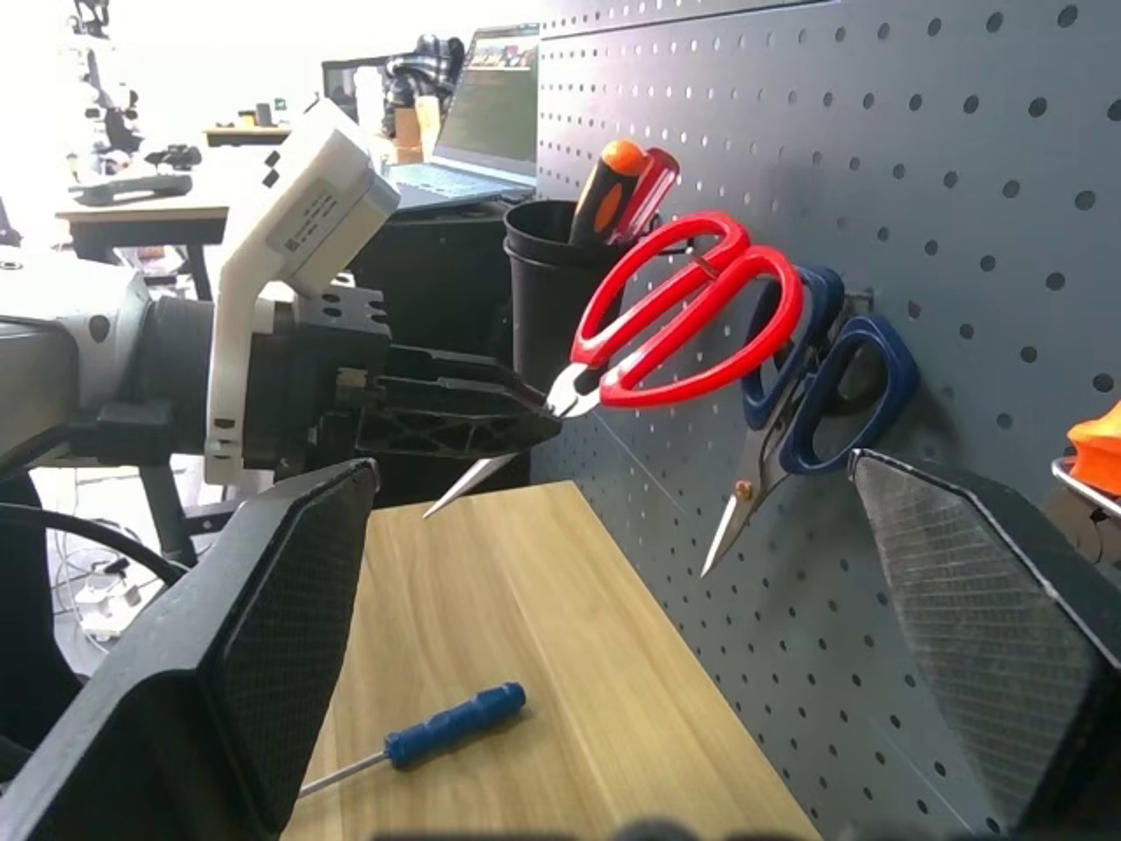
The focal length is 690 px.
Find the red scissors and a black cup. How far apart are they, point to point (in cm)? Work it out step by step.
Red scissors: at (719, 272), depth ~ 24.4 cm
Black cup: at (554, 275), depth ~ 37.7 cm
Offset across the image ~ 6.4 cm
Depth offset = 37.7 - 24.4 = 13.3 cm
Straight-line distance = sqrt(offset across the image**2 + depth offset**2) = sqrt(6.4**2 + 13.3**2) = 14.8 cm
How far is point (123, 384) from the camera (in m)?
0.199
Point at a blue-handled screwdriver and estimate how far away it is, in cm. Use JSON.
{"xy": [496, 705], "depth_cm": 39.5}
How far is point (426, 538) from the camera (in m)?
0.566
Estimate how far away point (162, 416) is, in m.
0.198
